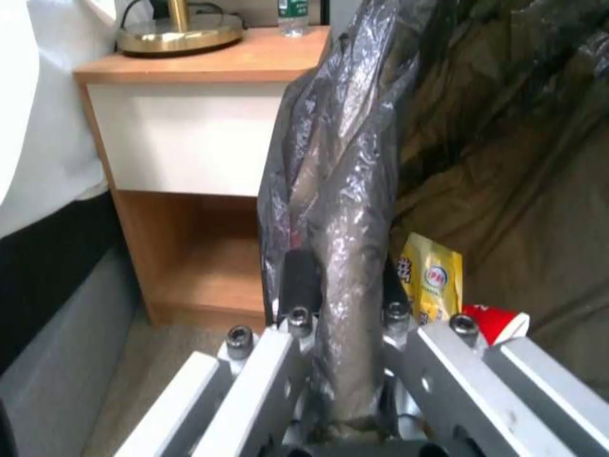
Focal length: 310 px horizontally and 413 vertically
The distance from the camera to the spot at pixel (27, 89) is 0.301 meters.
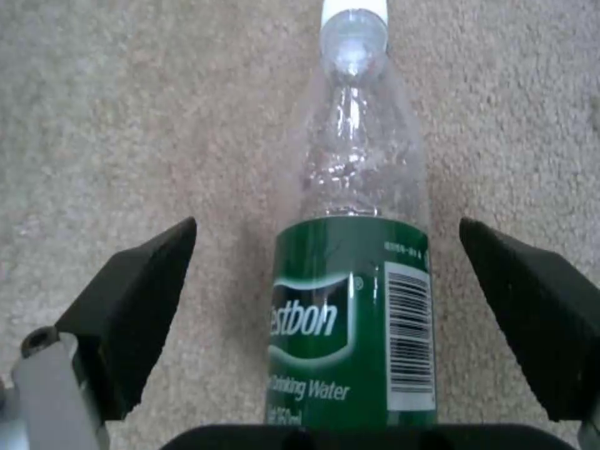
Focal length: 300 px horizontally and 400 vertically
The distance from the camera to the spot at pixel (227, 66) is 0.164 meters.
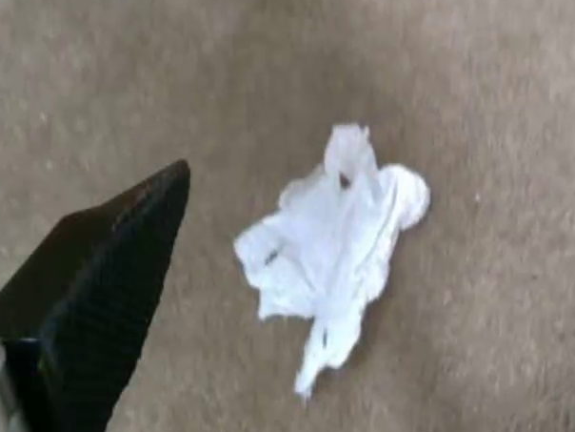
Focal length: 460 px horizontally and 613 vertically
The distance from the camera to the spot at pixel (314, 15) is 0.310 meters.
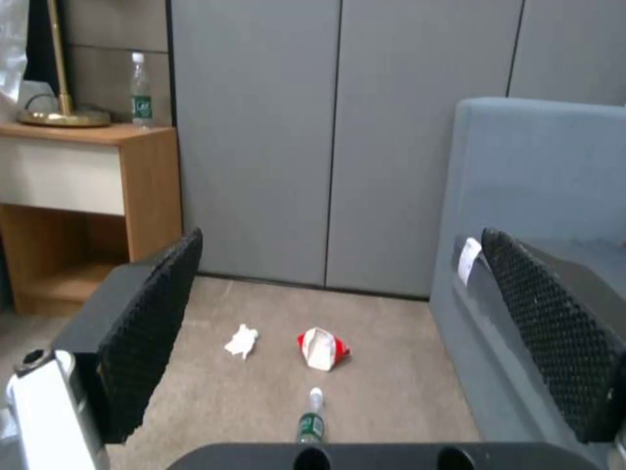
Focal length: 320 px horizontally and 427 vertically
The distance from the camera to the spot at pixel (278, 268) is 1.216 meters.
